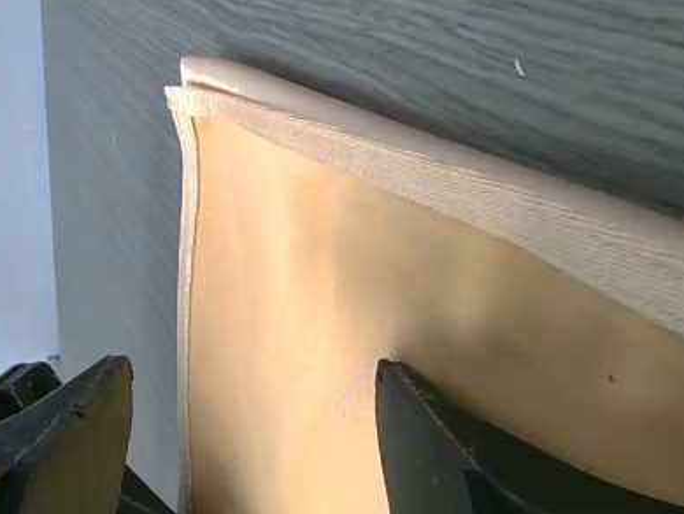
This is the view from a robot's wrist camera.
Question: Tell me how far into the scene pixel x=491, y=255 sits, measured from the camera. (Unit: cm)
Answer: 12.3 cm

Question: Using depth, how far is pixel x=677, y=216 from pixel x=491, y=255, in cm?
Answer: 3.3 cm

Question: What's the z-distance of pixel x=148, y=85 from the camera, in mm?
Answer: 300 mm

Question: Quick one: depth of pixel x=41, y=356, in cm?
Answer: 74.3 cm

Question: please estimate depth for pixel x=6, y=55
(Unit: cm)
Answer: 57.8 cm

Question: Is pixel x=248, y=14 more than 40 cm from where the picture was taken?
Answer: no

